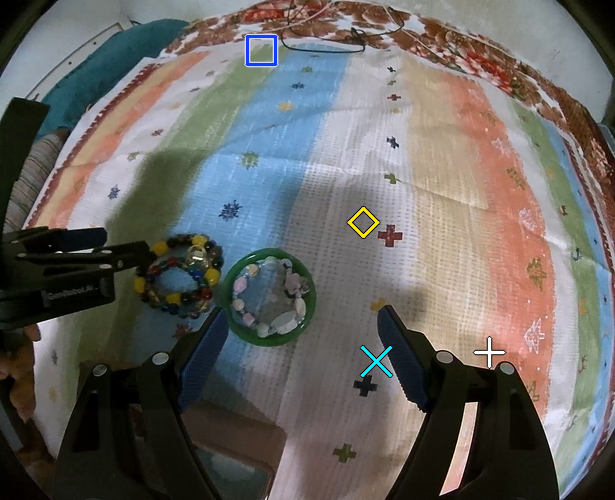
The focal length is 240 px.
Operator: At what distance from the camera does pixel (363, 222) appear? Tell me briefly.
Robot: The camera is 19.1 cm from pixel (363, 222).
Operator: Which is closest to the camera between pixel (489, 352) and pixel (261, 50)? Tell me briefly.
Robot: Closer: pixel (489, 352)
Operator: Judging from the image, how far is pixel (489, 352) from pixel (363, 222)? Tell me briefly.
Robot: I'd say 16.3 cm.
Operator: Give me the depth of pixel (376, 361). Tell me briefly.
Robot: It's 14.8 cm away.
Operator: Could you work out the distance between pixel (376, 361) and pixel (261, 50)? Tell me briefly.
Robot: Close to 56.8 cm.
